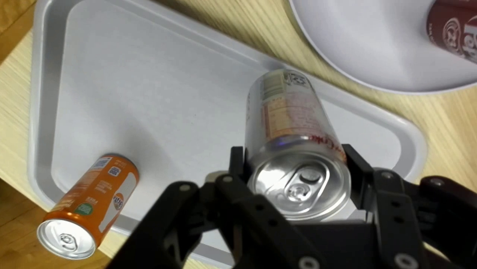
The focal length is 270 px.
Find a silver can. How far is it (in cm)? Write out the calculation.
Position in the image: (295, 156)
Opposite edges: (245, 149), (339, 142)
Span in the image = sqrt((339 - 245)^2 + (149 - 142)^2) = 94 px
Actual span: about 5.0 cm
Depth = focal length * actual span / span in the image = 270 * 5.0 / 94 = 14.4 cm
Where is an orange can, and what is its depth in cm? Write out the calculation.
Position in the image: (75, 226)
Opposite edges: (69, 190), (113, 223)
Span in the image = sqrt((113 - 69)^2 + (223 - 190)^2) = 55 px
Actual span: about 5.3 cm
Depth = focal length * actual span / span in the image = 270 * 5.3 / 55 = 26.0 cm
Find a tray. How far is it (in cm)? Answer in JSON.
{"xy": [139, 73], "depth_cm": 28.2}
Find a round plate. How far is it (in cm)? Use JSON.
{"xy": [365, 34], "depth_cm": 24.5}
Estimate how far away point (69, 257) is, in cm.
26.3
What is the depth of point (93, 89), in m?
0.29
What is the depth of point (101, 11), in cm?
25.4
